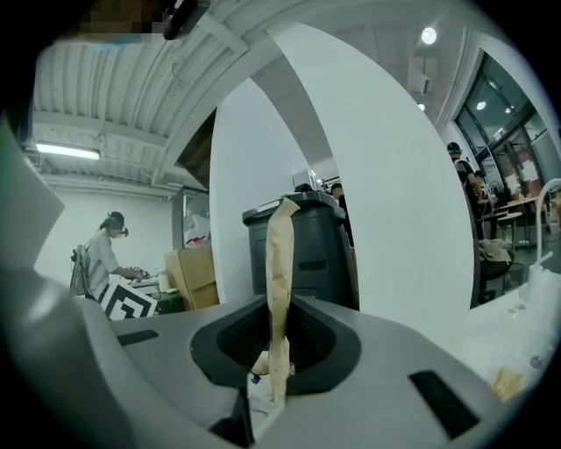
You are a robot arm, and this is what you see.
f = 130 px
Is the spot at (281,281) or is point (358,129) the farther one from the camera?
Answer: Point (358,129)
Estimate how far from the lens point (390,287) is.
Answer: 15.6 cm
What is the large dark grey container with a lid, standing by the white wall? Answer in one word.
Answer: Bin
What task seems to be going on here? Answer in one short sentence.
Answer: A gripper seems to be holding a long tan strip, perhaps to move it or throw it away.
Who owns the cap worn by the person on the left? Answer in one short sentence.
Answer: I can't tell from the photo who owns the cap.
